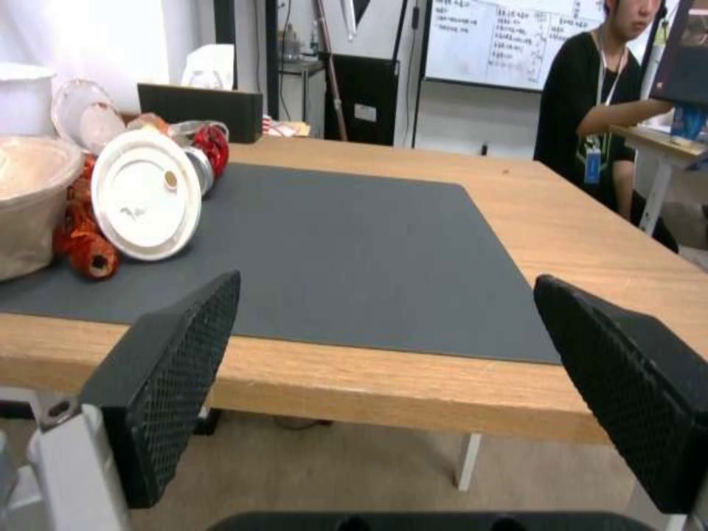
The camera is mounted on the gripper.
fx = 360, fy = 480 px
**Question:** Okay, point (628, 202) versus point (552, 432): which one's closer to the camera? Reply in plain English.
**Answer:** In the depth comparison of point (628, 202) and point (552, 432), the closer one is point (552, 432).

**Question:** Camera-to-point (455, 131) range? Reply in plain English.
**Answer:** Point (455, 131) appears at a camera distance of 2.785 meters.

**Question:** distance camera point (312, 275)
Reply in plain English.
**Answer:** Along the camera's viewing axis, point (312, 275) is 0.328 meters out.

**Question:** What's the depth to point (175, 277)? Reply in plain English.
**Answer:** By my estimate, point (175, 277) is 0.312 meters from the camera.

